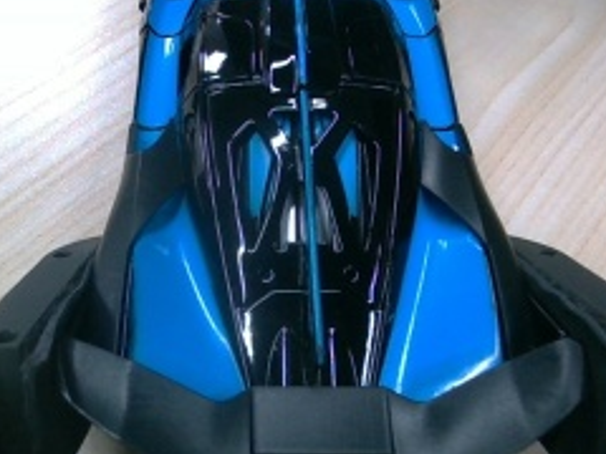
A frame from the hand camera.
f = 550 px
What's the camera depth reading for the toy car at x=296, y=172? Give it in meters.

0.08 metres

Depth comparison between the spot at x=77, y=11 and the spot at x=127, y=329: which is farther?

the spot at x=77, y=11

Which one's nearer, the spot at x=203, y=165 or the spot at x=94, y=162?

the spot at x=203, y=165

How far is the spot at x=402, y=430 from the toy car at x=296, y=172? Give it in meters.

0.04 metres

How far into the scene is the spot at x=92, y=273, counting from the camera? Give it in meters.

0.08 metres

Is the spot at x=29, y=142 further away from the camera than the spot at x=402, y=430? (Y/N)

Y

